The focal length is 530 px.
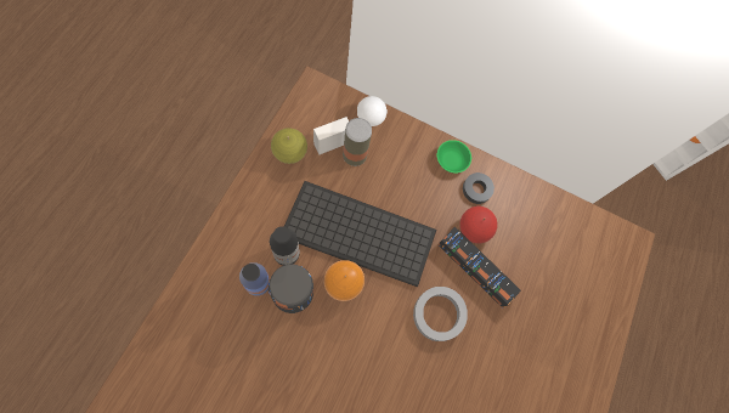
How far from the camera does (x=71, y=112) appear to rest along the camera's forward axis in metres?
1.997

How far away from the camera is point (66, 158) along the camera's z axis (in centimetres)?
194.3

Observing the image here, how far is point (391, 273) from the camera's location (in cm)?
109.8

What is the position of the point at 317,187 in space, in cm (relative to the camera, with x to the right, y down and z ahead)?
(-9.8, -4.0, 114.5)

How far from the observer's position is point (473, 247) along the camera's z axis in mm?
1101

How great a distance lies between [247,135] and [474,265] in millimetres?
1205

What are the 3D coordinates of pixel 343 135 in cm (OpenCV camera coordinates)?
(-4.4, -15.2, 114.4)

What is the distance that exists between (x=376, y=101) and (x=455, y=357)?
0.566m

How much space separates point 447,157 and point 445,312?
0.350 metres

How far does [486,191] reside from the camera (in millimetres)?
1167

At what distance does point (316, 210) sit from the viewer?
1.126m

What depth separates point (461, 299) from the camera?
3.550ft

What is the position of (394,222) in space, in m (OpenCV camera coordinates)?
(0.064, 0.035, 1.130)

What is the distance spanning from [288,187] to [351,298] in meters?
0.279

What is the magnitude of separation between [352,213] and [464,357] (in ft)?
1.232

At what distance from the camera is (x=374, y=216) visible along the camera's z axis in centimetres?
113.1

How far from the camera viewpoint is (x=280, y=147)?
111.4 cm

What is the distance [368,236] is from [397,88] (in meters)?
0.713
